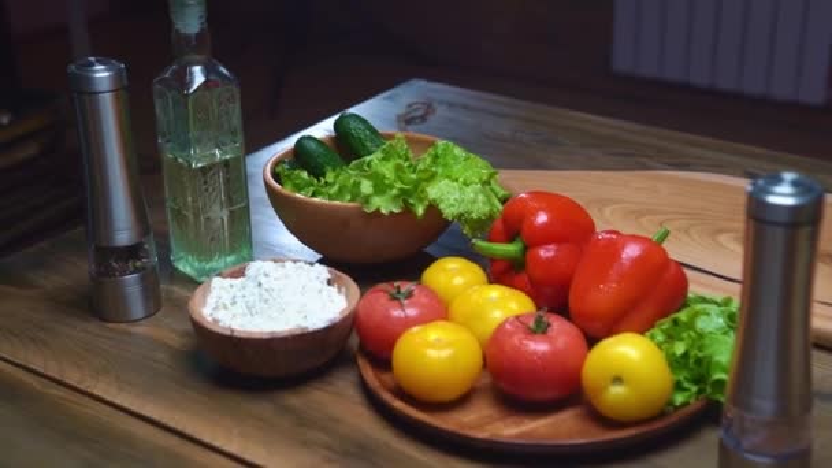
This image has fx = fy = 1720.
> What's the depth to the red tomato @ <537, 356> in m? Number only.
1.25
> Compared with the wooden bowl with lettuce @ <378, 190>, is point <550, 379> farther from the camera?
no
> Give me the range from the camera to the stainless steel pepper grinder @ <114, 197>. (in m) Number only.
1.40
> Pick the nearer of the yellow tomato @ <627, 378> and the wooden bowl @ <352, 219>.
yellow tomato
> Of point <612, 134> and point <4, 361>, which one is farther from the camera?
point <612, 134>
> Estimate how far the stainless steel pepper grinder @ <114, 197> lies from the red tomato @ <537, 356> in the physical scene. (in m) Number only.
0.38
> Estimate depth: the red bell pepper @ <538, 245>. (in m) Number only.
1.39
